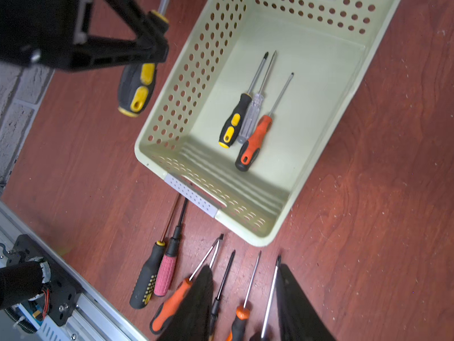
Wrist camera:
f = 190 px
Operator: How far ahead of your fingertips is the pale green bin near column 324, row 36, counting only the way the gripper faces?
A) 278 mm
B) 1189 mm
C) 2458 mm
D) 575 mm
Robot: A
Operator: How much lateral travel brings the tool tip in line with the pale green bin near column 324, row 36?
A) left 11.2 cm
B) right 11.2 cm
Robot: B
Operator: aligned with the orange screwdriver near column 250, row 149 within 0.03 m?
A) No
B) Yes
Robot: B
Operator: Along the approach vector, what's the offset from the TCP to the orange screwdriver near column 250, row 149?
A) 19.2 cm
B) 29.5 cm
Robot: A
